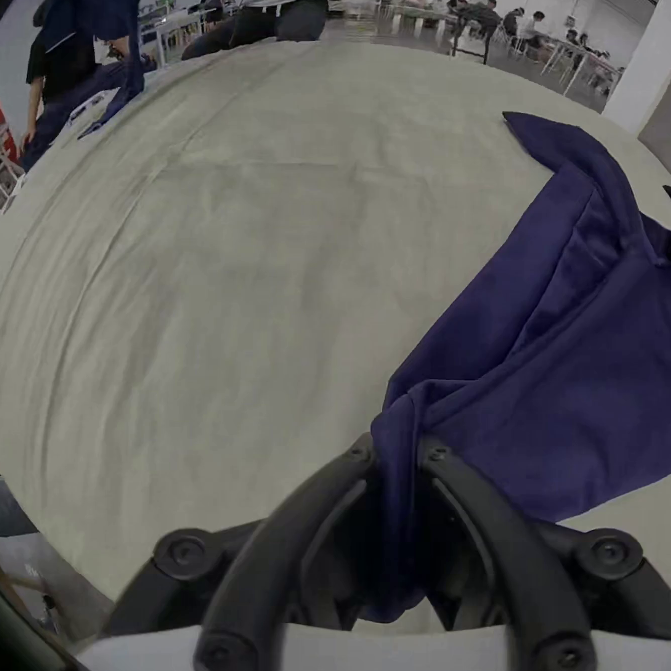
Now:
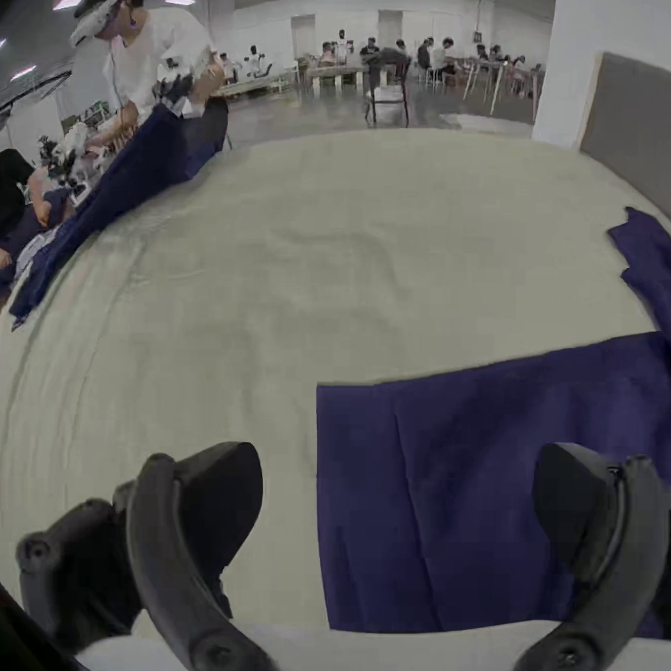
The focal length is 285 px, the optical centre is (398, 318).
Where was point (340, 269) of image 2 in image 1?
[459, 116]
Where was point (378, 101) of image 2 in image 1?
[460, 49]
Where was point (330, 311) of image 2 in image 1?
[455, 130]
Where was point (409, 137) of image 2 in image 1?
[500, 74]
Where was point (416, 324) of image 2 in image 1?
[512, 154]
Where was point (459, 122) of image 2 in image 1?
[532, 92]
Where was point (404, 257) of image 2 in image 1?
[503, 126]
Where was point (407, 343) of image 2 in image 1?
[507, 159]
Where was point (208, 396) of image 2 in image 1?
[360, 141]
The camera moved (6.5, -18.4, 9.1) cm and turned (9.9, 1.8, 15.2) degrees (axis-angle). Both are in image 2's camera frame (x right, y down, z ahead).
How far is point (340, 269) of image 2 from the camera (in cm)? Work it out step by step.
In image 1: (459, 116)
Lens distortion: too large to triangulate
Depth by eye ≈ 28.7 cm
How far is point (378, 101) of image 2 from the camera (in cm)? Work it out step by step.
In image 1: (460, 49)
Lens distortion: too large to triangulate
Depth by eye ≈ 215.5 cm
